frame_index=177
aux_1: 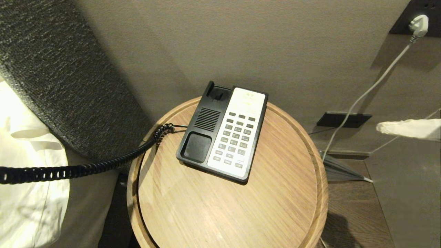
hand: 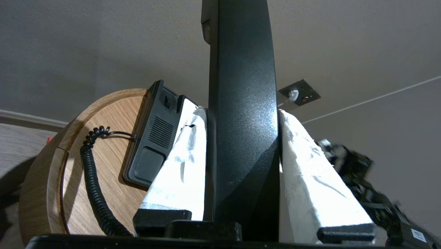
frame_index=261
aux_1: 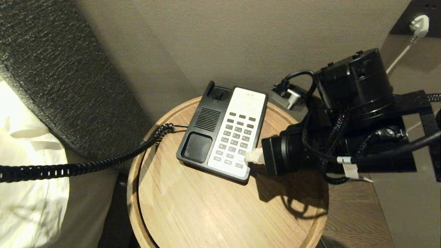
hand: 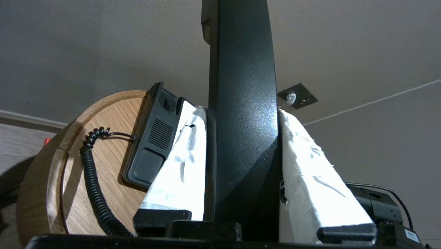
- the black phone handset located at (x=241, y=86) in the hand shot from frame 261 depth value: 11 centimeters.
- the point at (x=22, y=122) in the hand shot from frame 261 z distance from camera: 74 centimeters.
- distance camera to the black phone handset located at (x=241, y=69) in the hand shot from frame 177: 11 centimeters.
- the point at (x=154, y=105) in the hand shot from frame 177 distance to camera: 43 centimeters.
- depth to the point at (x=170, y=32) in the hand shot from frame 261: 45 centimeters.
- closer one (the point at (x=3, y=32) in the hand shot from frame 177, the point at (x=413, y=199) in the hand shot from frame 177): The point at (x=3, y=32) in the hand shot from frame 177.
